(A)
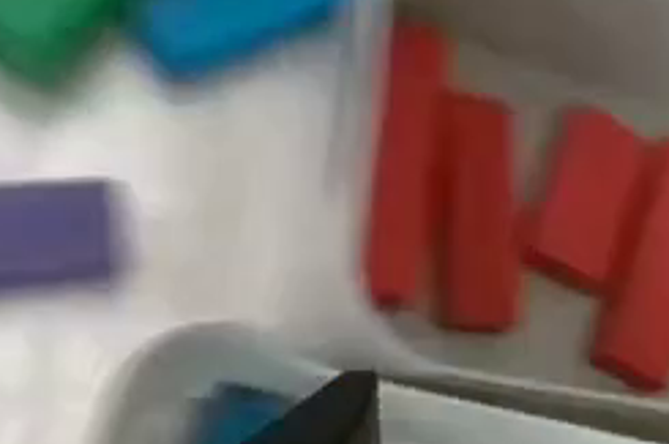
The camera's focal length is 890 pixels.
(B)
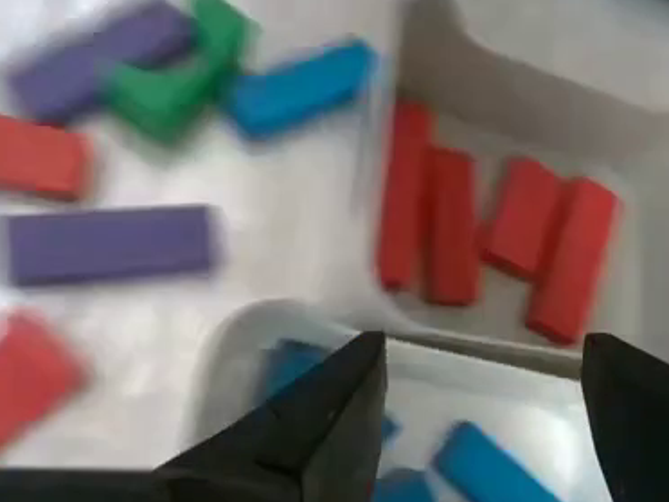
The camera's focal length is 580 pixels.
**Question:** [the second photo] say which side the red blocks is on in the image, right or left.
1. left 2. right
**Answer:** 2

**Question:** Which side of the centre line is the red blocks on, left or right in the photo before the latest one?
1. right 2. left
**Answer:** 1

